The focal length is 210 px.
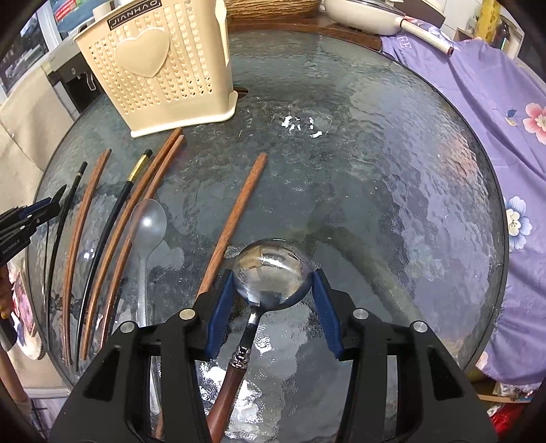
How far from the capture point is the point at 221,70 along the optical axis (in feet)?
0.493

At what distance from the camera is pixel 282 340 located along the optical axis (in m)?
0.114

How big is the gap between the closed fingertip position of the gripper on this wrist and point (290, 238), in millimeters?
29

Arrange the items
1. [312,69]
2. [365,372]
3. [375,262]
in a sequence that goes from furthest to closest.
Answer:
1. [312,69]
2. [375,262]
3. [365,372]

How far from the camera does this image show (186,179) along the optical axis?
0.551 feet

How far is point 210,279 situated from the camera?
0.127 m

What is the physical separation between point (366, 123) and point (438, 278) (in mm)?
170

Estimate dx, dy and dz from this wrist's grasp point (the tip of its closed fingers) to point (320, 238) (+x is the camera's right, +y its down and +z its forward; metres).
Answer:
(0.032, -0.024, 0.013)

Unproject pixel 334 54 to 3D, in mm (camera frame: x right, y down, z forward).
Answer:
(117, -315, 294)

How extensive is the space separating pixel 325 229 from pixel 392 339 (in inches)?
3.65

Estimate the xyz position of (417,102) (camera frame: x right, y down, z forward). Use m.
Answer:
(0.220, -0.178, 0.225)

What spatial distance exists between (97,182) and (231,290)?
0.671ft

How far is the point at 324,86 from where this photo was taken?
0.750 ft

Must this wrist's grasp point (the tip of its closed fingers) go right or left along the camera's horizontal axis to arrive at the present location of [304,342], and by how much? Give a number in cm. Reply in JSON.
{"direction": "right", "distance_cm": 1.8}

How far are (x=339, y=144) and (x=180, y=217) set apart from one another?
6.00 inches

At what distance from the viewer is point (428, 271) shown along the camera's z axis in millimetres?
125

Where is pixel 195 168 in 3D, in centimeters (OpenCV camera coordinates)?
(-6.8, -4.5, 17.3)

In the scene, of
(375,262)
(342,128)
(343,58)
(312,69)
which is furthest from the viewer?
(343,58)

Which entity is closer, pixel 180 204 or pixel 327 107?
pixel 180 204

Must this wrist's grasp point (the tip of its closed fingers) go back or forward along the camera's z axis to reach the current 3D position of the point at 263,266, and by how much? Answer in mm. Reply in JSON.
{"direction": "back", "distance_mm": 20}

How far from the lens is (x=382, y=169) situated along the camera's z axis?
167mm

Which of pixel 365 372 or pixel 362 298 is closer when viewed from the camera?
pixel 365 372

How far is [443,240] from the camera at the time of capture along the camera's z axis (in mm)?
135

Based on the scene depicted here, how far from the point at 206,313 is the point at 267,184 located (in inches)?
4.32

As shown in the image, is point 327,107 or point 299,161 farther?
point 327,107

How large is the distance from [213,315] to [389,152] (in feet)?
0.658

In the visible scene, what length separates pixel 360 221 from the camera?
146 millimetres
